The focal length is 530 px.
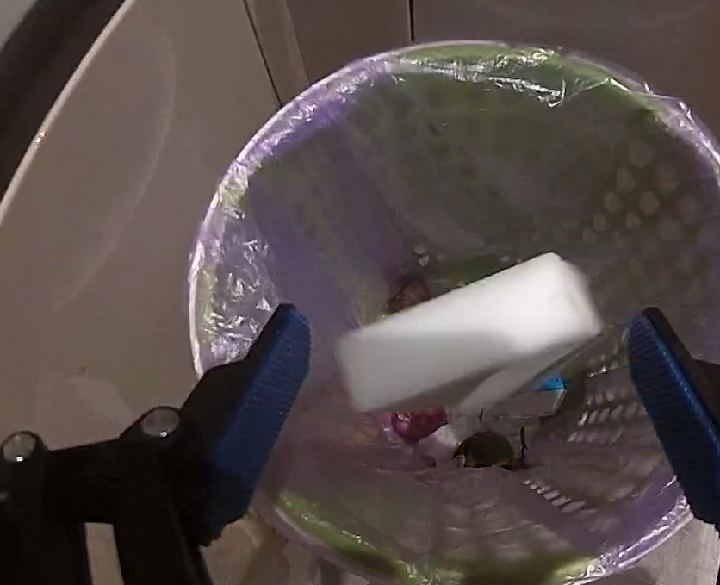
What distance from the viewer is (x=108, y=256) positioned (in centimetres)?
19.5

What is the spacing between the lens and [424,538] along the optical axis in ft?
0.673

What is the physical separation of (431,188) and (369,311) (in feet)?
0.397

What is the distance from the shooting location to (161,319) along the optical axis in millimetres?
241

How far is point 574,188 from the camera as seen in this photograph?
299mm

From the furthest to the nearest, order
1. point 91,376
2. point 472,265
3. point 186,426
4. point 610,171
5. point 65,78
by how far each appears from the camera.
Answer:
point 472,265
point 610,171
point 91,376
point 65,78
point 186,426

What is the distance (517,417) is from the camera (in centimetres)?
39.1

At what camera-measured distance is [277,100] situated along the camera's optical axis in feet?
1.048

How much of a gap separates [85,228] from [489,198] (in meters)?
0.249

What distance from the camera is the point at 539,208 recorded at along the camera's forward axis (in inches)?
13.13

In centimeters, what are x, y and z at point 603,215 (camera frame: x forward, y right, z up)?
(30.6, 15.2, 4.5)

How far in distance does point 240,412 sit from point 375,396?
0.043 metres

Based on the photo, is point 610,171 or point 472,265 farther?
point 472,265

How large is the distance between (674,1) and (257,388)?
25.0 centimetres

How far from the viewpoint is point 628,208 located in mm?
284

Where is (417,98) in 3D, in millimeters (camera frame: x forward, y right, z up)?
(259, 28, 99)

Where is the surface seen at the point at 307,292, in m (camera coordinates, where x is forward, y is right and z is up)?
(0.288, -0.029, 0.000)

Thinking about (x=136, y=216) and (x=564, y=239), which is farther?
(x=564, y=239)

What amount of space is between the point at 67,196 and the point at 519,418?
1.123 ft

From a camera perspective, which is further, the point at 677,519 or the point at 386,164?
the point at 386,164

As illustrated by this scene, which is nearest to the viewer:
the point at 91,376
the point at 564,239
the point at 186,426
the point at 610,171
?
the point at 186,426

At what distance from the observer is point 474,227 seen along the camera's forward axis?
37.7 cm

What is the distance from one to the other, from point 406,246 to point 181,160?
0.661 feet
